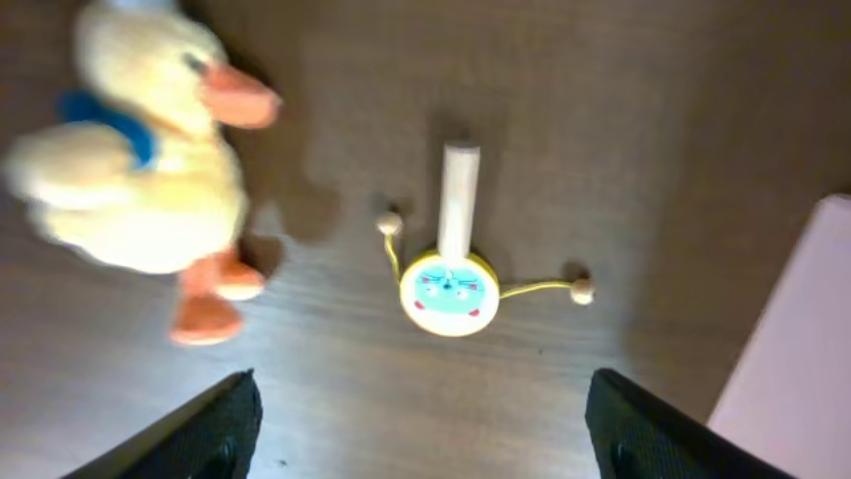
Should the hand be moved left or right to match up with the toy seen at (x=450, y=294)? Reply in plain English.
Right.
How far is the toy seen at (x=450, y=294) in front of your fingers, counting only the direction they point? Reply in plain English.
Something like 112 mm.
how far to the yellow plush duck seen at (x=125, y=178) from gripper tips in each direction
Reply in plain English.
Approximately 110 mm left, 23 mm up and 80 mm forward.
